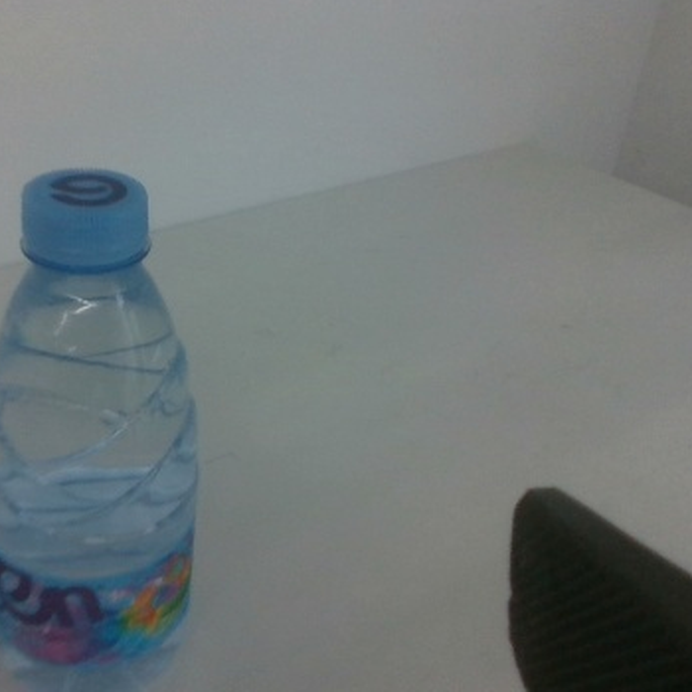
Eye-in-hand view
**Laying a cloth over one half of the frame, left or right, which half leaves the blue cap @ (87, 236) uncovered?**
Right.

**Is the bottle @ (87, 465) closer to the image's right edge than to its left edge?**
No.

